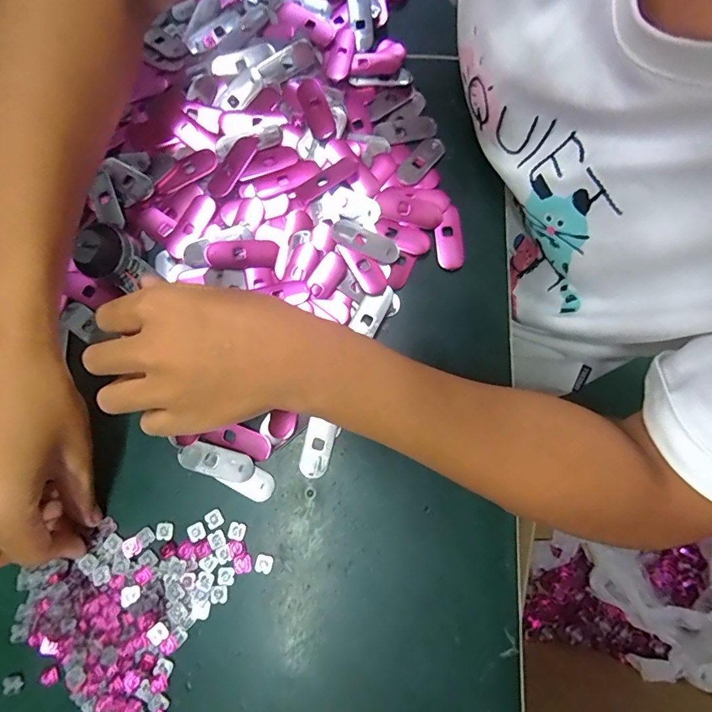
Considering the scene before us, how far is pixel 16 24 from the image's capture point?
0.219 meters

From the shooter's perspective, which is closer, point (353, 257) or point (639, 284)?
point (639, 284)

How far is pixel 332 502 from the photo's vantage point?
0.277 m

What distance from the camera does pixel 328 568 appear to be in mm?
270

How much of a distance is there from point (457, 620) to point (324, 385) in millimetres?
169

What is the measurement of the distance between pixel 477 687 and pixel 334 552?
0.373ft

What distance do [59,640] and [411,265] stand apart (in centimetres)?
32.2

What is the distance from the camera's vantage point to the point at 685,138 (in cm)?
19.4

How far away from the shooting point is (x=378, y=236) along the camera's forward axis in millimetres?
303

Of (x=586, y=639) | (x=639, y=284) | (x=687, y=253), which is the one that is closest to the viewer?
(x=687, y=253)

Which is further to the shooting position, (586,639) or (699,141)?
(586,639)

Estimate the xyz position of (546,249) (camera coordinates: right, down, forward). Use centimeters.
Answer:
(13.4, -7.5, 30.3)

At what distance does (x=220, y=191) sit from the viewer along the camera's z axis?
0.307 meters

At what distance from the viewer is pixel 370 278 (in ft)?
0.974

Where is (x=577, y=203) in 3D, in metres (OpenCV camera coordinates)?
(0.132, -0.091, 0.256)

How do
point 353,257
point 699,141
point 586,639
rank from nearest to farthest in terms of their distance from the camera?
point 699,141, point 353,257, point 586,639

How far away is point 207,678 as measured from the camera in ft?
0.843

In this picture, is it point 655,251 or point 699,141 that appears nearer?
point 699,141

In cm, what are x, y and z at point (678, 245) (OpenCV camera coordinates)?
(16.7, -5.7, 22.2)

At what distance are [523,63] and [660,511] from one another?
257 millimetres

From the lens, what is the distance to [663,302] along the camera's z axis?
242 millimetres

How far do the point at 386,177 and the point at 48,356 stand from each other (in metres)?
0.242

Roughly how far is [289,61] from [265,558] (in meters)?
0.356
